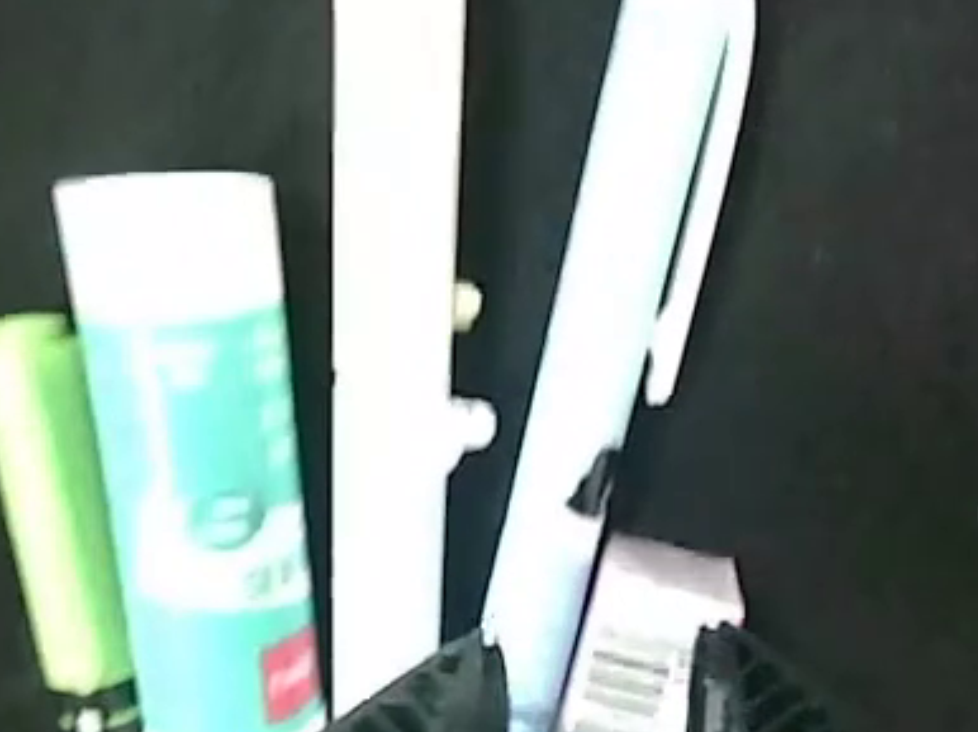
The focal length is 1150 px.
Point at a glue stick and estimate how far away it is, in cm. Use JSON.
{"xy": [209, 487], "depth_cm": 12.0}
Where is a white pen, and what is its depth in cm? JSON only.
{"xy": [627, 259], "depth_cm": 11.8}
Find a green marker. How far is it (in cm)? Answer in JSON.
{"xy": [44, 487], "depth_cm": 12.7}
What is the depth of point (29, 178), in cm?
12.7
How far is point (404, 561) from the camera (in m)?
0.126
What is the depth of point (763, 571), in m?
0.139
